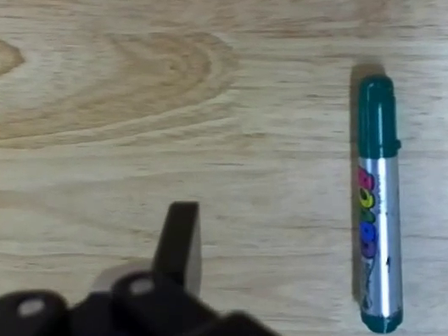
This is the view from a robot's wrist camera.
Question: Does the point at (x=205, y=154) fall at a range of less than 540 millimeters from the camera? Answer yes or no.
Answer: Yes

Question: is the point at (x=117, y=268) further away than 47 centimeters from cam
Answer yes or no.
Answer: No

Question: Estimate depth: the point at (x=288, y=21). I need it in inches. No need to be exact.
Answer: Estimated at 10 inches.

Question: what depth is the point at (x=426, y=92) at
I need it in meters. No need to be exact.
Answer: The point at (x=426, y=92) sits about 0.26 meters away.

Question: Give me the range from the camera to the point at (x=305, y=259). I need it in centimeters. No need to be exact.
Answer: 30 centimeters or so.

